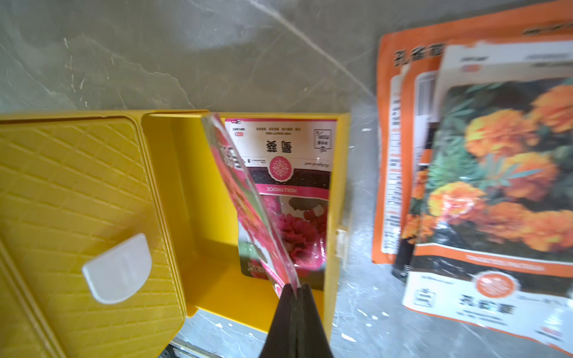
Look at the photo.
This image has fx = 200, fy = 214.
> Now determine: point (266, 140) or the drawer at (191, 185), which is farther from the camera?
the drawer at (191, 185)
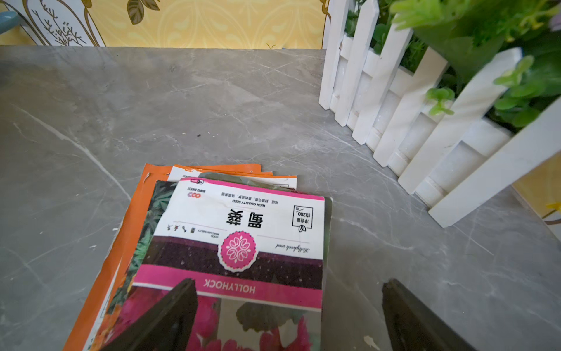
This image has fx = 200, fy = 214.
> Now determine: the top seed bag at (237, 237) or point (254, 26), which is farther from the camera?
point (254, 26)
